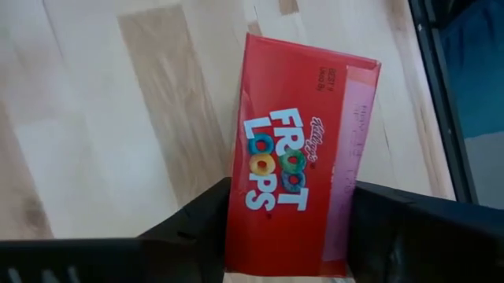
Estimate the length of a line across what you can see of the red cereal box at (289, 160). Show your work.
Physical span ≈ 3.9 cm
Opposite edges: (234, 152), (356, 171)
Apparent span = sqrt((356 - 234)^2 + (171 - 152)^2) = 123 px
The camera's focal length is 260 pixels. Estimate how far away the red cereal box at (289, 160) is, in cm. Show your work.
Depth = focal length * physical span / apparent span = 260 * 3.9 / 123 = 8.2 cm
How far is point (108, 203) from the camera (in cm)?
18.5
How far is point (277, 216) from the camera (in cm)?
7.7
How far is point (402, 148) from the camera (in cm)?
22.8
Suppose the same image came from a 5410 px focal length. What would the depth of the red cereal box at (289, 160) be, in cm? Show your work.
Depth = focal length * physical span / apparent span = 5410 * 3.9 / 123 = 171.5 cm
